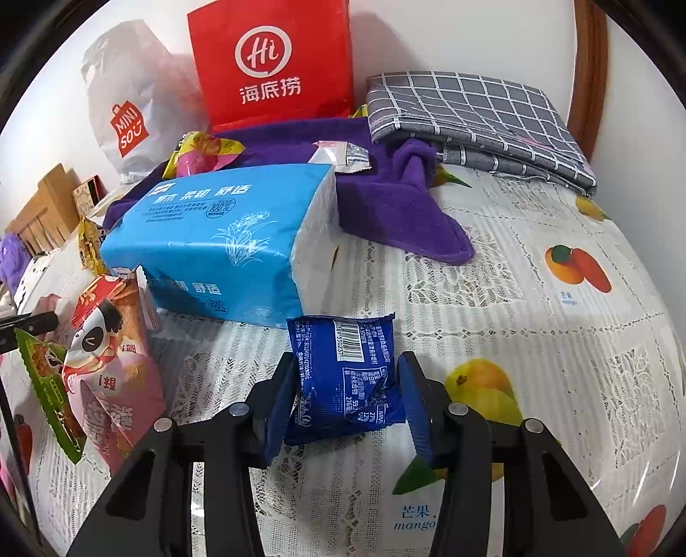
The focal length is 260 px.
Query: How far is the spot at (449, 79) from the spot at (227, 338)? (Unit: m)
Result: 0.466 meters.
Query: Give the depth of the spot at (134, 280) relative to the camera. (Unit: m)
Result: 0.102 meters.
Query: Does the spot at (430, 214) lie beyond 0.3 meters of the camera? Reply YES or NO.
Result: NO.
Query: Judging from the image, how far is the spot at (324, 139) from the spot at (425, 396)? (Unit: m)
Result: 0.333 meters.
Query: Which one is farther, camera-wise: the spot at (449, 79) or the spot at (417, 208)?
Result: The spot at (449, 79).
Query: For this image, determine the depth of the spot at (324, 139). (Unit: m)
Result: 0.308 meters.
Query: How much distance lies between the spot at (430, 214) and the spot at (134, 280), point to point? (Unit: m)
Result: 0.178 meters.
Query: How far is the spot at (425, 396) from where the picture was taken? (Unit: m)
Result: 0.081 meters.
